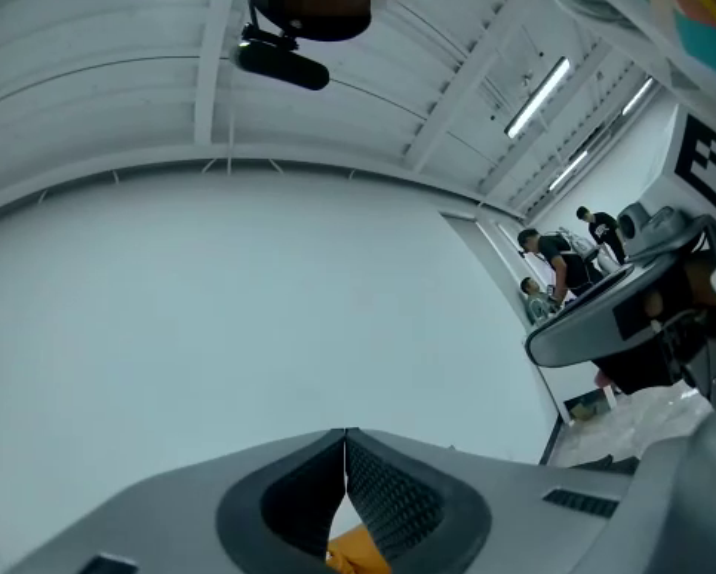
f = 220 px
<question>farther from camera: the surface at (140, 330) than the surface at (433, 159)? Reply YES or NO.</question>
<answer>NO</answer>
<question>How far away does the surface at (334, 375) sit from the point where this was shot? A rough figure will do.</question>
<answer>roughly 0.79 meters</answer>
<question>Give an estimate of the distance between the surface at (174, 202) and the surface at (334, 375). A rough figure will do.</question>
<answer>roughly 1.19 meters</answer>
